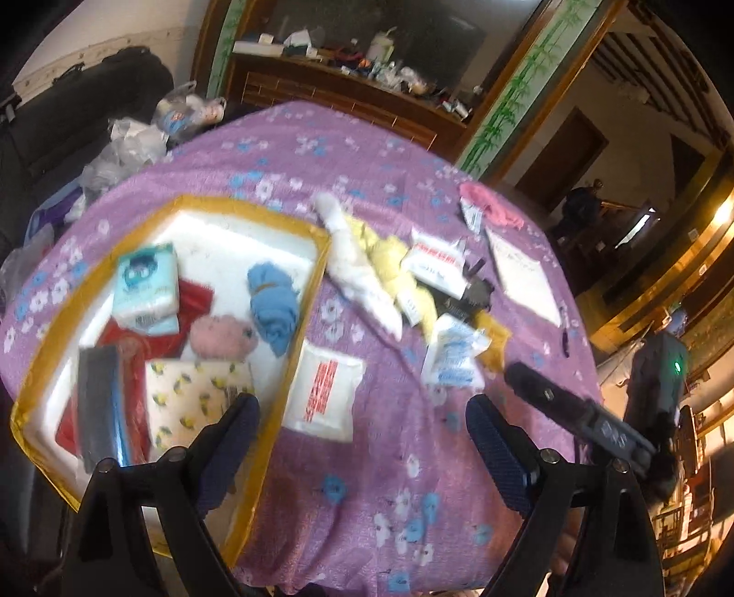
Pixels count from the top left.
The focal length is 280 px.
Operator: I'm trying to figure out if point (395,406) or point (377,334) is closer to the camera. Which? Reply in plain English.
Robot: Comparing point (395,406) and point (377,334), the smaller distance from the camera belongs to point (395,406).
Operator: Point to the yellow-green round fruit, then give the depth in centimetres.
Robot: I don't see any yellow-green round fruit in this image.
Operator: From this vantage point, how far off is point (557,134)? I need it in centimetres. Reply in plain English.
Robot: Looking through the camera, point (557,134) is about 287.8 centimetres away.
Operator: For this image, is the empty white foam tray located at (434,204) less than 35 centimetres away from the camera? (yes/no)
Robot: I can't spot any empty white foam tray.
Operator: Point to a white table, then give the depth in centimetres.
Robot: I don't see a white table.
